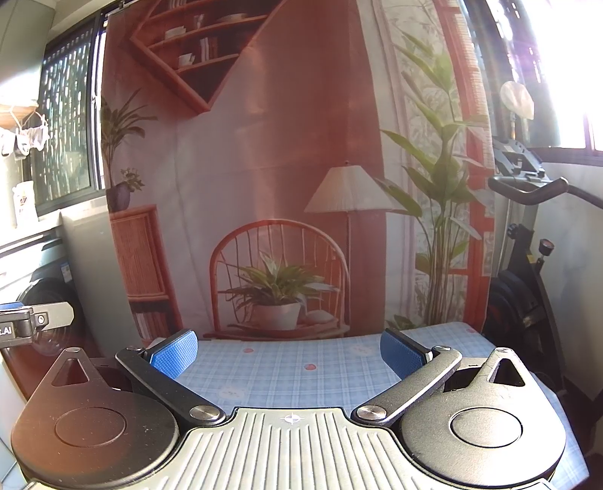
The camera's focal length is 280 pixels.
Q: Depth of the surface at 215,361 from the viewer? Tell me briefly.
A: 0.666 m or so.
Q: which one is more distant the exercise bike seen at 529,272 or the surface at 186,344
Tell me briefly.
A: Farther: the exercise bike seen at 529,272
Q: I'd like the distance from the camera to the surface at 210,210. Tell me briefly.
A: Close to 0.770 m.
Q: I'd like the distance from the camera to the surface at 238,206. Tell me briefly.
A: I'd say 0.767 m.
